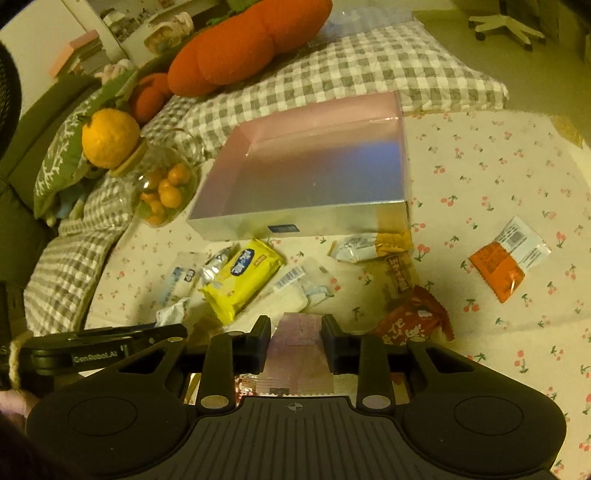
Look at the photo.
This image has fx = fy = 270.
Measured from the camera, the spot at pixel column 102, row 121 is 29cm away.
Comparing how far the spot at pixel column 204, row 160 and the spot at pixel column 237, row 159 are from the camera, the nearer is the spot at pixel column 237, row 159.
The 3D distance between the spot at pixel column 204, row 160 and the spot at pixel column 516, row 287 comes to 50cm.
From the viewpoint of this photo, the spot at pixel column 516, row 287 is 17cm away.
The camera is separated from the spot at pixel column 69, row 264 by 41cm.
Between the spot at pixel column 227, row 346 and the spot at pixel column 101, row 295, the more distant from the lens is the spot at pixel column 101, row 295.
